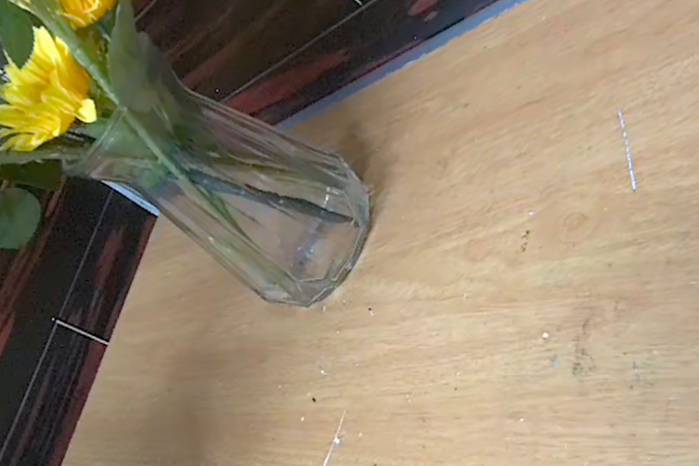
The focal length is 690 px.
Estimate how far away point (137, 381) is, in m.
0.66
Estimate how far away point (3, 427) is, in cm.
74.9
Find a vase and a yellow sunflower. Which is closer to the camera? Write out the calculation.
Vase: pixel (268, 197), depth ≈ 44.4 cm
Yellow sunflower: pixel (48, 90), depth ≈ 37.5 cm
Depths: 37.5 < 44.4
Answer: yellow sunflower
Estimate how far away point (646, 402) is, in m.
0.28
